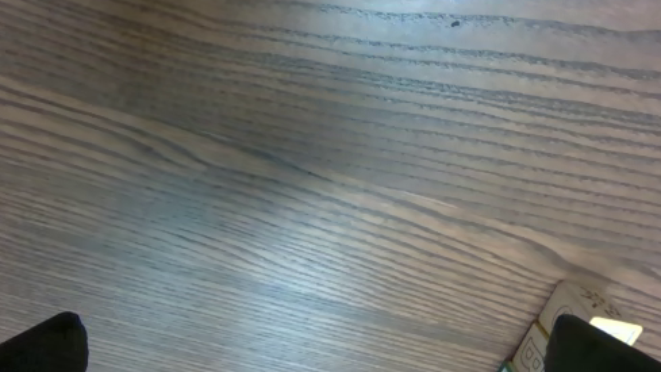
(1) If I'm looking through this camera, how far away is pixel (433, 245)?
1: 6.2 cm 2: 23.4 cm 3: 12.1 cm
Solution: 2: 23.4 cm
(2) Pick the farther one: pixel (148, 298) or pixel (195, 39).
1: pixel (195, 39) 2: pixel (148, 298)
Solution: 2: pixel (148, 298)
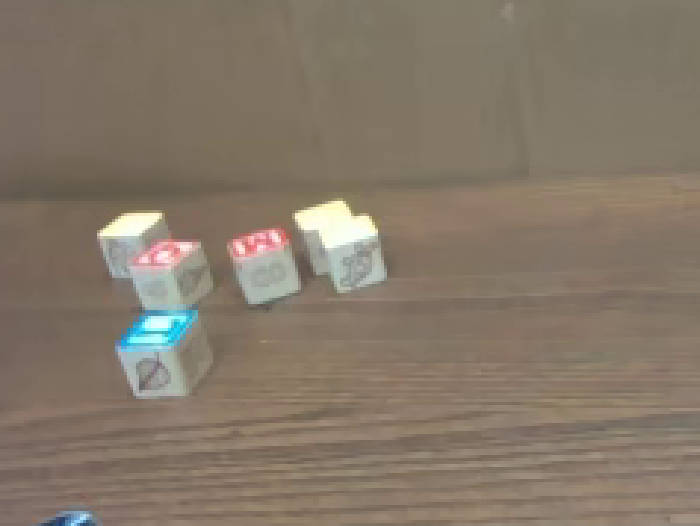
(3) If I'm looking through this camera, how far away is pixel (225, 146)?
1: 72.9 cm 2: 102.3 cm
Solution: 1: 72.9 cm
(4) Pick the farther one: pixel (33, 388) or pixel (296, 409).
1: pixel (33, 388) 2: pixel (296, 409)
Solution: 1: pixel (33, 388)
